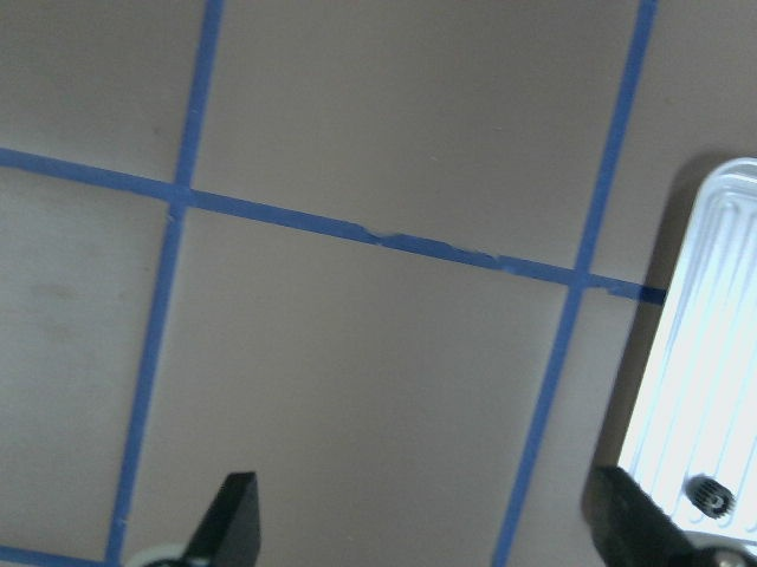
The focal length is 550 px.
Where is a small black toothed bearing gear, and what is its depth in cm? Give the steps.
Pixel: (707, 495)
Endpoints: (699, 509), (720, 483)
Apparent span = sqrt((720 - 699)^2 + (509 - 483)^2) = 33 px
Physical span: about 2.1 cm
Depth = focal length * physical span / apparent span = 550 * 2.1 / 33 = 35.0 cm
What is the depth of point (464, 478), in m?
0.349
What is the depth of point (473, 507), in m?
0.353
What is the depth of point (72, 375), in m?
0.326
